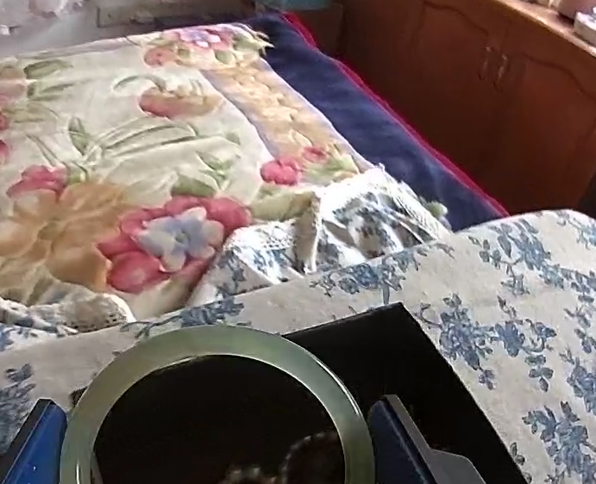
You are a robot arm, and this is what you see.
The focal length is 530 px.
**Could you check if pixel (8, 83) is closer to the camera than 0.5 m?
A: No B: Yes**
A

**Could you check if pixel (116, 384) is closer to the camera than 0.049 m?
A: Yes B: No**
B

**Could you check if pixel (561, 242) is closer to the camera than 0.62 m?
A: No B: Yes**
B

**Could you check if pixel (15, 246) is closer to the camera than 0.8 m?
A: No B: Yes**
B

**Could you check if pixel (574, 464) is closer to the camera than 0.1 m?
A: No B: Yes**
A

